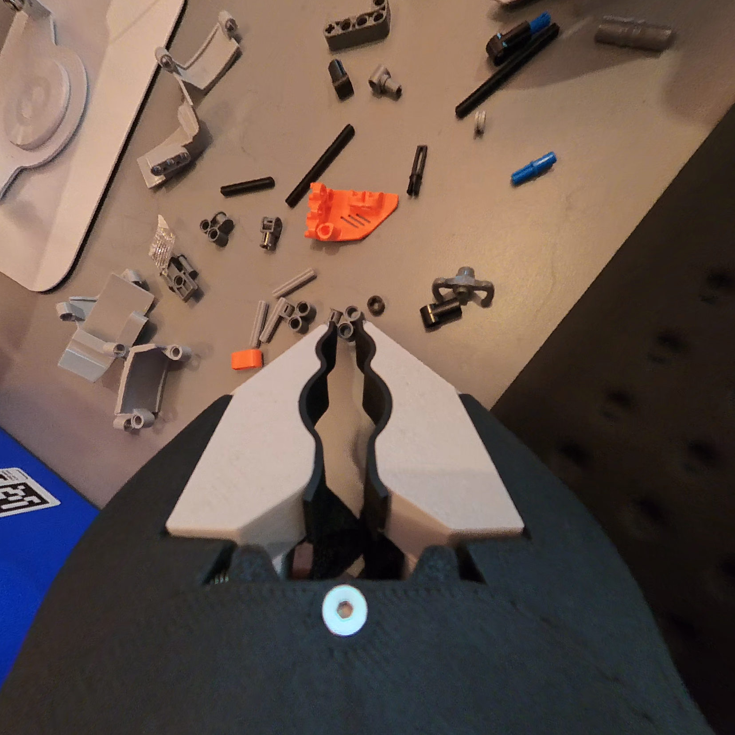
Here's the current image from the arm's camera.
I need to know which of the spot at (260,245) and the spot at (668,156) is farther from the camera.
the spot at (260,245)
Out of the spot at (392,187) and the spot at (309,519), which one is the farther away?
the spot at (392,187)
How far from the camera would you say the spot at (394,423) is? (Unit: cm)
8.6 centimetres
